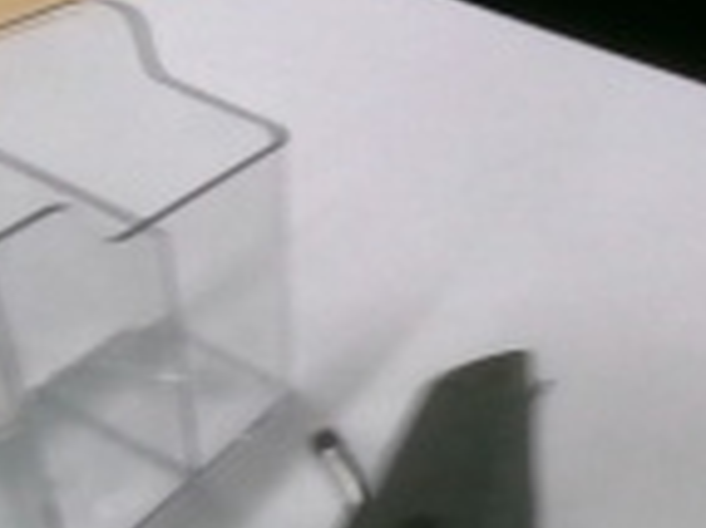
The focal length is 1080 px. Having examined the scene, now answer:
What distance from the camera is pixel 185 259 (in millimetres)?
254

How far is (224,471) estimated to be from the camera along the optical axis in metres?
0.299

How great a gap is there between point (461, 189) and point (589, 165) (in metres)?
0.057

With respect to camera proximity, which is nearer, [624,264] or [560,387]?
[560,387]

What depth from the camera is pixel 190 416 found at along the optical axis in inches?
11.10

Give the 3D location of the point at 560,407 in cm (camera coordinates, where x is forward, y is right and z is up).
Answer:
(31.8, 6.2, -4.3)

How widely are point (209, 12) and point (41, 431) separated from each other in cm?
31.0

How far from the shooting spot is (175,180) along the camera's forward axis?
296mm

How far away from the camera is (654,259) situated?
14.88 inches

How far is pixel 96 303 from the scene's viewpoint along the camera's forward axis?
0.236 m

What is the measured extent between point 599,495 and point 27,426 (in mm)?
145

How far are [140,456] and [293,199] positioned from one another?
0.150 m

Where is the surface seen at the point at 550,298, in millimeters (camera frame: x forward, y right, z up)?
(360, 66, -11)

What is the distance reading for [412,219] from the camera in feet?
1.291

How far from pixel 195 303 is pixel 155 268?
0.019 m

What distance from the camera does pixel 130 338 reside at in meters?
0.250

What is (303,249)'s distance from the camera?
377 millimetres

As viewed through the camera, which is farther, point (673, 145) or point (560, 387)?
point (673, 145)

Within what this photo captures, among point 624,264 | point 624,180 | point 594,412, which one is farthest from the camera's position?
point 624,180

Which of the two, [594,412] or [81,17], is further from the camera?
[594,412]

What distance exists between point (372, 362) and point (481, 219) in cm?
8.7

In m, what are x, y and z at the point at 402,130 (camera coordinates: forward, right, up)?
(0.442, 0.021, 0.053)

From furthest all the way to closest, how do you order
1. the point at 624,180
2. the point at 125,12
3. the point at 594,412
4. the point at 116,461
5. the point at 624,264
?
1. the point at 624,180
2. the point at 624,264
3. the point at 594,412
4. the point at 125,12
5. the point at 116,461
